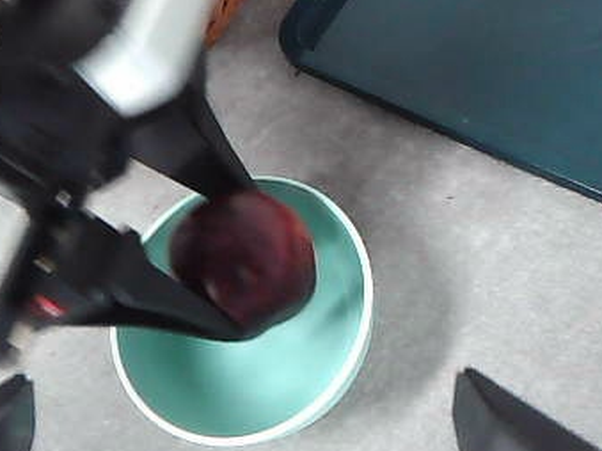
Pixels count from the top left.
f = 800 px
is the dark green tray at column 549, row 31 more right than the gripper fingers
yes

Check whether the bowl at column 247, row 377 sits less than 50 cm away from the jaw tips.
yes

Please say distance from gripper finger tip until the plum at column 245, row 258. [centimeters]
roughly 15.4 cm

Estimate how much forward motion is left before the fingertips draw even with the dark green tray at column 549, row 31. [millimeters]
roughly 302 mm

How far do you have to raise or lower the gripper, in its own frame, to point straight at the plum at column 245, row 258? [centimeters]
down by 4.5 cm

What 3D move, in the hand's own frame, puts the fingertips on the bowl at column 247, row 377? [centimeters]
right by 0.2 cm, then down by 14.3 cm, then forward by 22.3 cm

